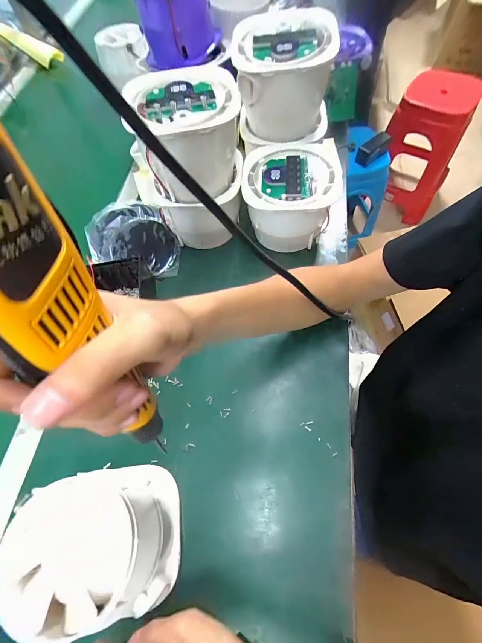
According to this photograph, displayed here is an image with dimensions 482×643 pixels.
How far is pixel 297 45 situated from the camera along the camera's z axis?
16.09 inches

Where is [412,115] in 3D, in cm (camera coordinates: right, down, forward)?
(76.1, -89.6, 131.5)

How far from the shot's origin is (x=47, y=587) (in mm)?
221

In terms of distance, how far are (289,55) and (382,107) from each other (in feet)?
8.023

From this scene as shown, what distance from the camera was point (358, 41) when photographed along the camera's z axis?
1.926 ft

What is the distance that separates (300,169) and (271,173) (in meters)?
0.042

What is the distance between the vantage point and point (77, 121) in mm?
945

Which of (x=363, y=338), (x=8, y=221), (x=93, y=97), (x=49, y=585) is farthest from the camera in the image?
(x=363, y=338)

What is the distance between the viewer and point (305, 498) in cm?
37.0

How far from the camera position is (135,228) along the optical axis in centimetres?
49.1

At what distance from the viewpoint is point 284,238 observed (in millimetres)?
445

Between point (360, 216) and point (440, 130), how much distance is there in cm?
44.5

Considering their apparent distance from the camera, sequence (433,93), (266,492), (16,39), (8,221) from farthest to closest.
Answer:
(433,93) → (16,39) → (266,492) → (8,221)

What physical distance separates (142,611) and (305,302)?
13.06 inches

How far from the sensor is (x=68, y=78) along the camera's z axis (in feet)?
2.834

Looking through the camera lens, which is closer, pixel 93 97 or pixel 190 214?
pixel 190 214

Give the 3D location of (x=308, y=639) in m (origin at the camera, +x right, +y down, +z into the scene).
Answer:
(0.075, 0.355, 0.280)

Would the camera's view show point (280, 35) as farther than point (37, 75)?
No

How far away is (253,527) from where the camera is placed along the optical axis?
0.346 meters

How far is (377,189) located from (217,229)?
3.232ft

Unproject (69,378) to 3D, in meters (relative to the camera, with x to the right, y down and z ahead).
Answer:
(-0.067, 0.023, 0.110)

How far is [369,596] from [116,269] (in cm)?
60.9

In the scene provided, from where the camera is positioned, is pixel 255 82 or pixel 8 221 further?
pixel 255 82
